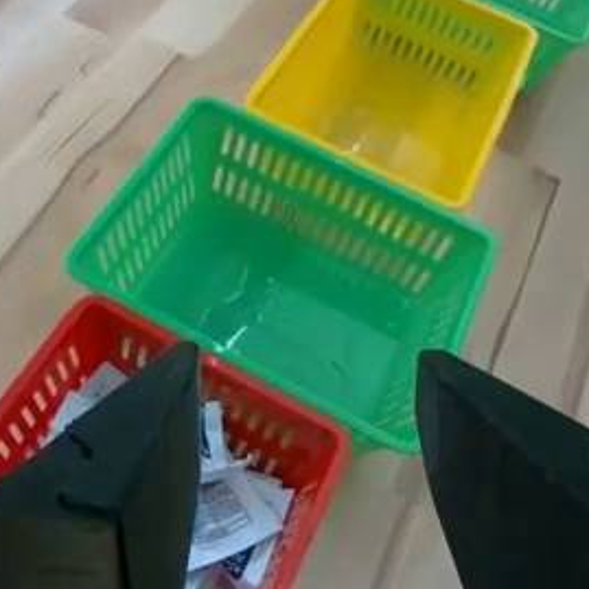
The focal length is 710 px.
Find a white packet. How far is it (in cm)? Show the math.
Location: (235, 520)
Endpoints: (207, 484), (237, 550)
Apparent size = √((237 - 207)² + (550 - 484)²) = 72 px
Actual size ≈ 2.4 cm
Distance = focal length × actual size / apparent size = 710 × 2.4 / 72 = 23.7 cm
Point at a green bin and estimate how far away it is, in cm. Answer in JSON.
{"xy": [259, 246], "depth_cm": 35.6}
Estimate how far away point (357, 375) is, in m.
0.327
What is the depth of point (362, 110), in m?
0.419
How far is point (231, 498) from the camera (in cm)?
24.3
